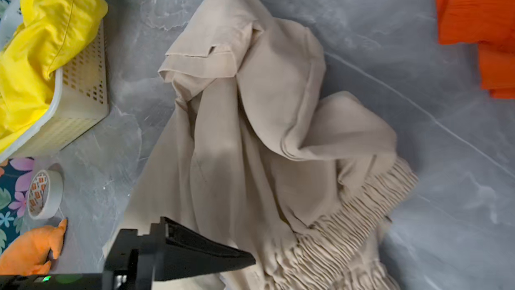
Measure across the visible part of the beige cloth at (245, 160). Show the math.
Actual span ~ 27.2 cm
Endpoints: (159, 139), (402, 199)
Apparent span = sqrt((402 - 159)**2 + (199 - 139)**2) = 250 px
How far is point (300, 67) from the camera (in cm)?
24.8
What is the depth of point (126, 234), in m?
0.20
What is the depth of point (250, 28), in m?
0.27
